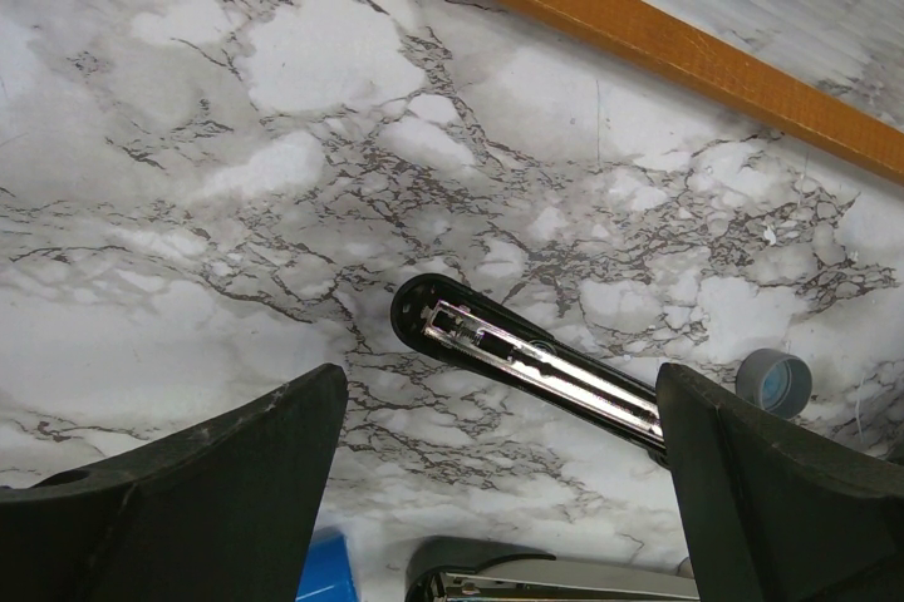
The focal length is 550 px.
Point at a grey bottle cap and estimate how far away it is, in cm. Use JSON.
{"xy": [774, 379], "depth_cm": 25.6}
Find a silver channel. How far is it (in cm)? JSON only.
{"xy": [619, 406], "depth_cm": 21.8}
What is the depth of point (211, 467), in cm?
8.3
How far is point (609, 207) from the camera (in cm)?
22.8
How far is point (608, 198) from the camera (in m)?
0.227
